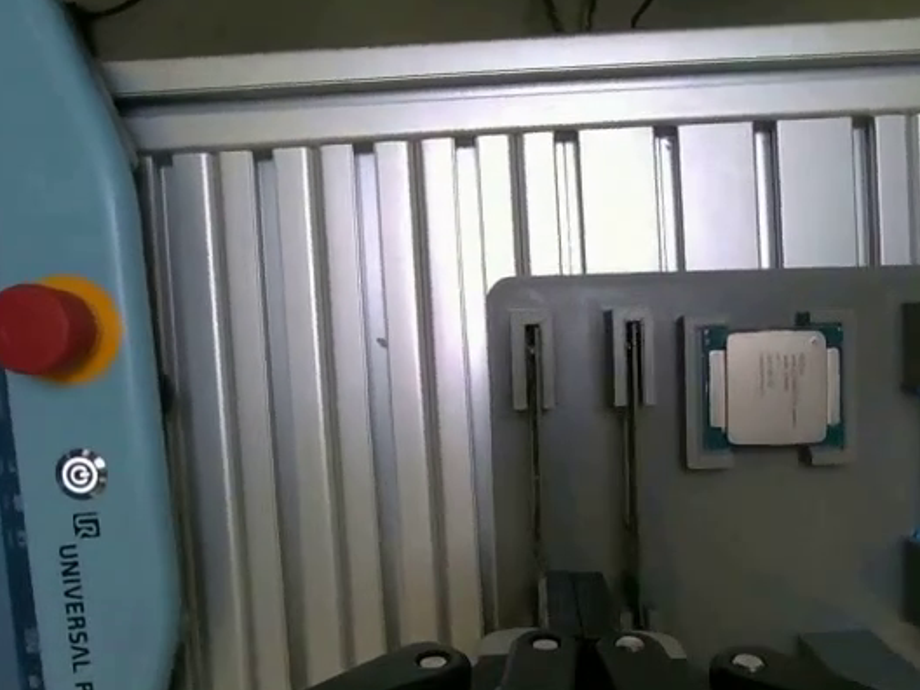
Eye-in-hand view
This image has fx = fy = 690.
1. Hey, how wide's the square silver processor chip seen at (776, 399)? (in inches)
about 1.9 in
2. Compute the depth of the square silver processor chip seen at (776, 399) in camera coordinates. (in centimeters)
about 25.2 cm
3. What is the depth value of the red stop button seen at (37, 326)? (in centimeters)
about 20.7 cm
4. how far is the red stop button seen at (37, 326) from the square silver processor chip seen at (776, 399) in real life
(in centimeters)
about 24.7 cm
